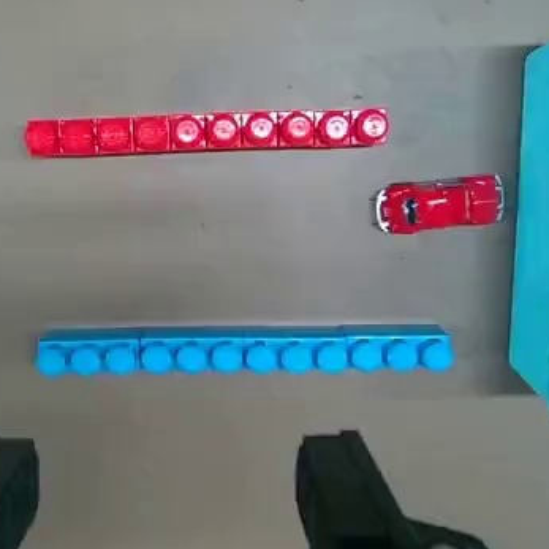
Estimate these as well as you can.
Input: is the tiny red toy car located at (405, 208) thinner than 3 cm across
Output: no
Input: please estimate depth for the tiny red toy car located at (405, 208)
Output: roughly 53.9 cm
